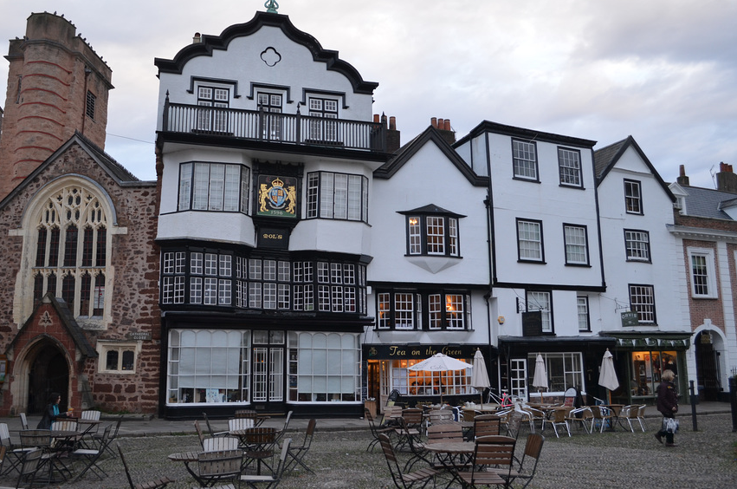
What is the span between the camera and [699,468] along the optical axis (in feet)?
44.9

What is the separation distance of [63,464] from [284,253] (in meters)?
13.0

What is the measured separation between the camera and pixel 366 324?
2456cm

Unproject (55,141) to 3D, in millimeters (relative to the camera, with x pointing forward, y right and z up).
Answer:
(32350, -15585, 5116)

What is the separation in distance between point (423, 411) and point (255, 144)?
1091cm

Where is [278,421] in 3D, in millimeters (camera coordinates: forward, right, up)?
(22483, -3052, -5977)

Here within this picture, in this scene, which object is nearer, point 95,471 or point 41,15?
point 95,471

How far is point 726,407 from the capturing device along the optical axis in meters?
28.6

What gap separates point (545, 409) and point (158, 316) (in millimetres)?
13292

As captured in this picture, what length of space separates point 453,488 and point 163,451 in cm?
761

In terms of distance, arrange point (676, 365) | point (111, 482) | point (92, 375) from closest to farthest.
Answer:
point (111, 482), point (92, 375), point (676, 365)

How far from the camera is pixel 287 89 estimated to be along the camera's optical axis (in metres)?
25.5

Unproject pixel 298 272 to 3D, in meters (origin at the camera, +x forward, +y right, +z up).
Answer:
(24.52, -2.61, -1.04)

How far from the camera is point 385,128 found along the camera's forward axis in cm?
2530

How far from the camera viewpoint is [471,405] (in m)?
21.1

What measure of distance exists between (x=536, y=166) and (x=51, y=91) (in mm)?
23802

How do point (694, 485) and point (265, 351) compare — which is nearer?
point (694, 485)

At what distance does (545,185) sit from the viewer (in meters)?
29.3

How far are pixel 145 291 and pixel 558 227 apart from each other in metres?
17.4

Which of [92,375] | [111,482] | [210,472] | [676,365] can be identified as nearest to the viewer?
[210,472]

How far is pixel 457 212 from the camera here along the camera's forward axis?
2736 centimetres

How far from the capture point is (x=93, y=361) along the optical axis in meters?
22.9

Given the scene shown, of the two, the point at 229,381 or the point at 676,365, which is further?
the point at 676,365
